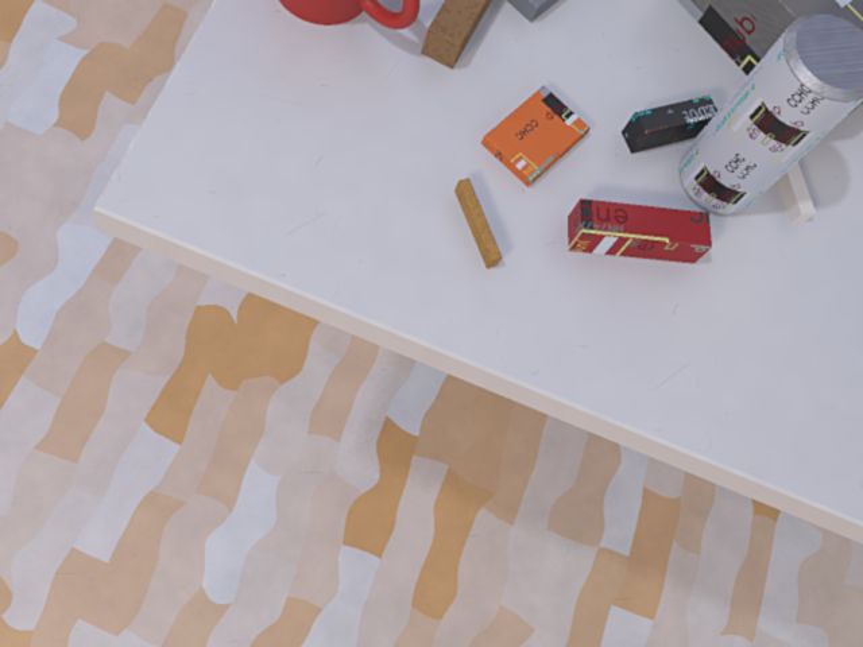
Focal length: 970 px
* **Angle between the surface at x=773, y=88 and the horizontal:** 90 degrees
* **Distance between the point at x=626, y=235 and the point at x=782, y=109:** 11 cm
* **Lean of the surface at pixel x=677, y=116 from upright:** 90 degrees
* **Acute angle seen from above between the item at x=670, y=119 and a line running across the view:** 20 degrees
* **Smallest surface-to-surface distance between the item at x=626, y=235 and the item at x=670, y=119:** 5 cm
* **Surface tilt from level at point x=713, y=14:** 90 degrees
